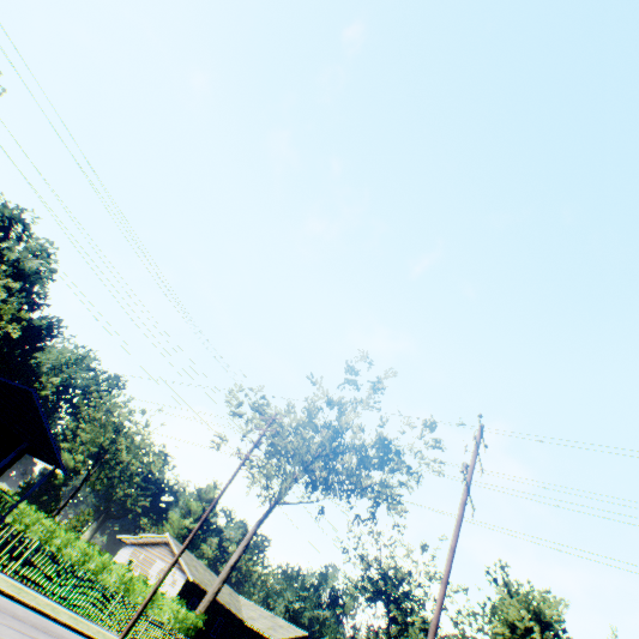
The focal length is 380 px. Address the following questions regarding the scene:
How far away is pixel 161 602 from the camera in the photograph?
71.0 feet

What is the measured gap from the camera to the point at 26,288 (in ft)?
247

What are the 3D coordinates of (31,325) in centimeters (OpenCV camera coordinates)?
(-5065, 133, 7058)

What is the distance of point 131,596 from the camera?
888 inches

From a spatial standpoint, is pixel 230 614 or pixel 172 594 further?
pixel 230 614

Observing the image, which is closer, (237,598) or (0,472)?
(0,472)

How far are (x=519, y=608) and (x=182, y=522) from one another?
3249 inches

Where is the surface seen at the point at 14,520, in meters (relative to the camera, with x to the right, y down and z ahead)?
(-24.83, 16.64, 32.20)

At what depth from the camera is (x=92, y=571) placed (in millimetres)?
25241

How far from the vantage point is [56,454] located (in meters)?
24.7

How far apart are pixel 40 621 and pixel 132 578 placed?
50.7 ft

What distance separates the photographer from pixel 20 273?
71566 millimetres

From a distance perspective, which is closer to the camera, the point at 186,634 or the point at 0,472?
the point at 186,634

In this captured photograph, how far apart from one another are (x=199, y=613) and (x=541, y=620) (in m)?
21.1

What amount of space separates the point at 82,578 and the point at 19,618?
741 cm

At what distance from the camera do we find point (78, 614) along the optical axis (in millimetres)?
15627

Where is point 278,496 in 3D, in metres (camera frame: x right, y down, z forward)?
(-2.75, 12.49, 26.60)

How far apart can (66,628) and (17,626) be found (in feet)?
14.4

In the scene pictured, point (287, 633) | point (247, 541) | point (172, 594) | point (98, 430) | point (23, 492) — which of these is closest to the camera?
point (247, 541)

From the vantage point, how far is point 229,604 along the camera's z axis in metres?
38.5

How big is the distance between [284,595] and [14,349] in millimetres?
67836

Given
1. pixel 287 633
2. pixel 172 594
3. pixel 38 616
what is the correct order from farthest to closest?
pixel 287 633 → pixel 172 594 → pixel 38 616

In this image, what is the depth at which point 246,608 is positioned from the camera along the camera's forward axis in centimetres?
4296
